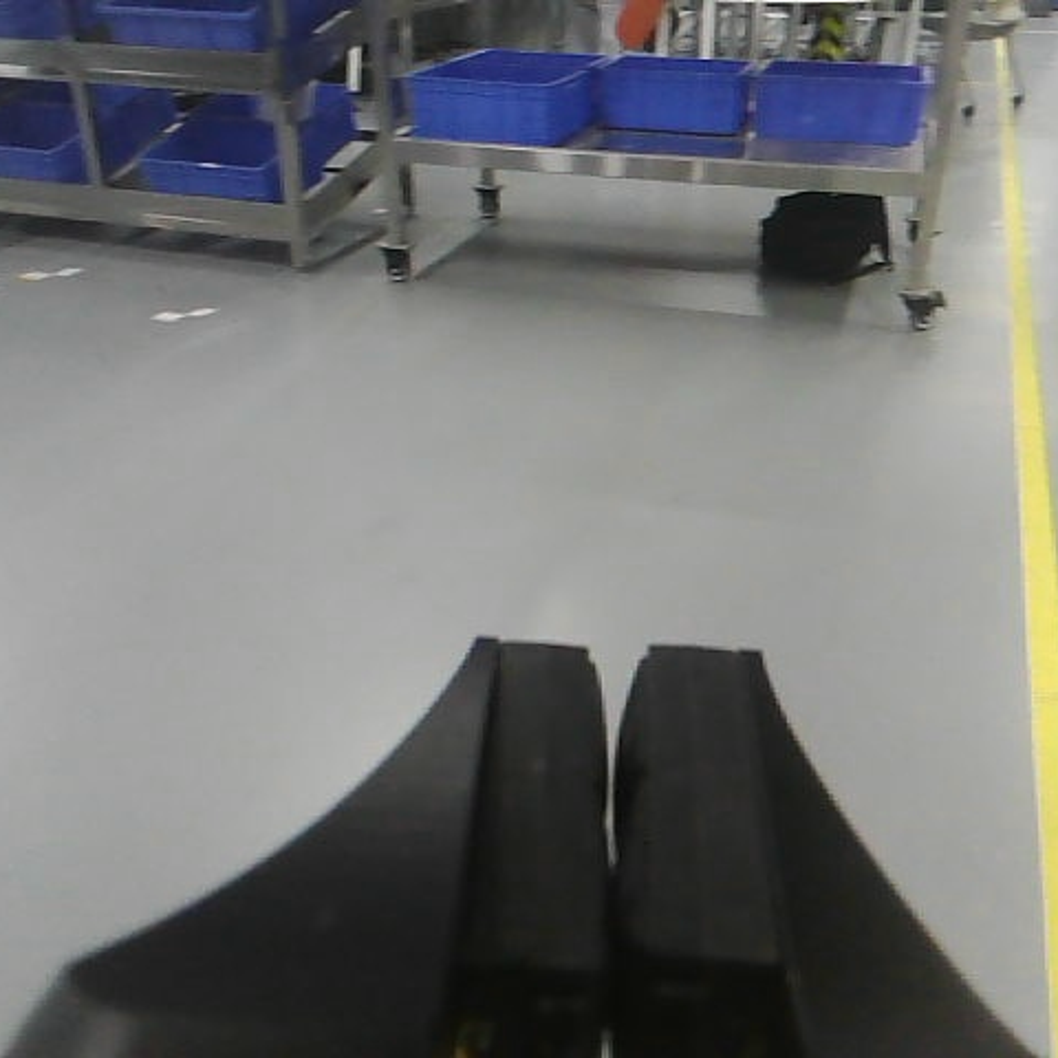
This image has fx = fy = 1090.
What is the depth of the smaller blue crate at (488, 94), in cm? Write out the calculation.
Real span ≈ 50.1 cm
Endpoints: (412, 90), (595, 102)
Span in the image = √((595 − 412)² + (102 − 90)²) = 183 px
Depth = focal length × real span / span in the image = 1090 × 50.1 / 183 = 298.4 cm
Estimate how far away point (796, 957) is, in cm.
7.5
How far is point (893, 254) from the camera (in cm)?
316.4
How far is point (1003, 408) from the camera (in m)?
2.305
